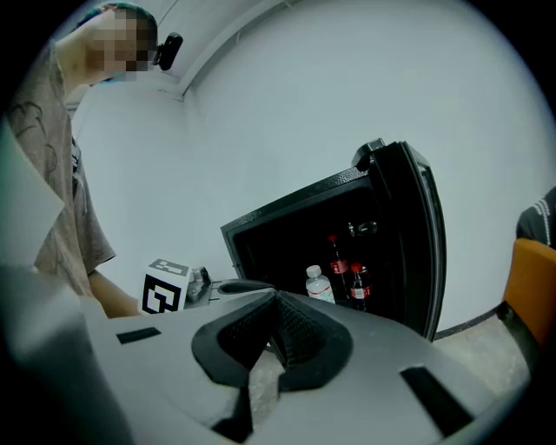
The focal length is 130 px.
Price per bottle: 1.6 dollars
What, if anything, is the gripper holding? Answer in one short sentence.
The gripper isn't holding anything.
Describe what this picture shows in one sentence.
A wide-angle view past a gripper shows an open black cabinet or small fridge with bottles inside, with a person in a loose top standing on the left near a cube with a black-and-white marker.
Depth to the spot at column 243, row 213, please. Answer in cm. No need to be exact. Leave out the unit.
82
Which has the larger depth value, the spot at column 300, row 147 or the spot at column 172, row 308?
spot at column 300, row 147
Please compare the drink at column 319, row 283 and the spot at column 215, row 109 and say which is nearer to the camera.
drink at column 319, row 283
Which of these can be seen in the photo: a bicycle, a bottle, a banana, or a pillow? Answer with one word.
Bottle
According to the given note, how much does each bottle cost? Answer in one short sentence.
Each bottle costs 1.6 dollars.
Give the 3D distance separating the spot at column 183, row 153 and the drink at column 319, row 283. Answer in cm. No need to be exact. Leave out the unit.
130
